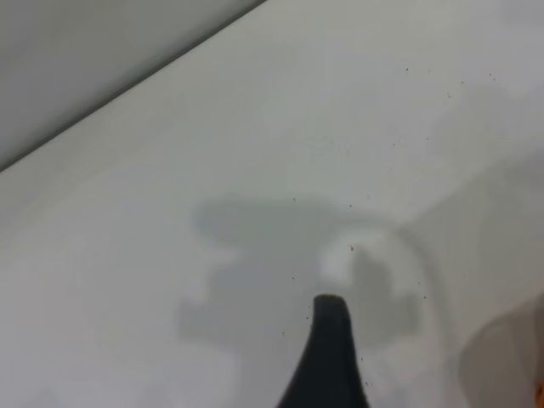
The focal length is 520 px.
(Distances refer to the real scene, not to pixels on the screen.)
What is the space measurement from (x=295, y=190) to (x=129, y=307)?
14.4 centimetres

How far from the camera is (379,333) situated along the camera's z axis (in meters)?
0.363

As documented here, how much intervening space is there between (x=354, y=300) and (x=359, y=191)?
78mm

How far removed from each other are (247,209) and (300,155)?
0.055 meters

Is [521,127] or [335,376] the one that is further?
[521,127]

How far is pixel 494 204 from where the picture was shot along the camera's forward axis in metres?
0.372

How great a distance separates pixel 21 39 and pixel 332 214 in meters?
0.231

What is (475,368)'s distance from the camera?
0.358 m

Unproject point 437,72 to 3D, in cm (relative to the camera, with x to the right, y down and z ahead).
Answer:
(11.7, -10.1, 38.6)

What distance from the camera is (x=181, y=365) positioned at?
0.364 meters

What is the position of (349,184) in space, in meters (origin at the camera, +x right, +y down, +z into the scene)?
(0.052, -0.018, 0.377)

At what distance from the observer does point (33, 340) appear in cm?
36.9

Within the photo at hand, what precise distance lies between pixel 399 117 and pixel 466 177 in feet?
0.211

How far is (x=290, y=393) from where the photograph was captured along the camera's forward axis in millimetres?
86

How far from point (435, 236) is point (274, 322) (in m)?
0.129

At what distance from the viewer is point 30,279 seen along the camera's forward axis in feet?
1.230

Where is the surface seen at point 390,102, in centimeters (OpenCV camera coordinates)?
(8.3, -7.9, 38.4)

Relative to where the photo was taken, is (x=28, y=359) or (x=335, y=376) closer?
(x=335, y=376)

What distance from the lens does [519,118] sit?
38.0 centimetres

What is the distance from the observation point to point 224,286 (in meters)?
0.370

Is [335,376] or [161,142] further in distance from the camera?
[161,142]
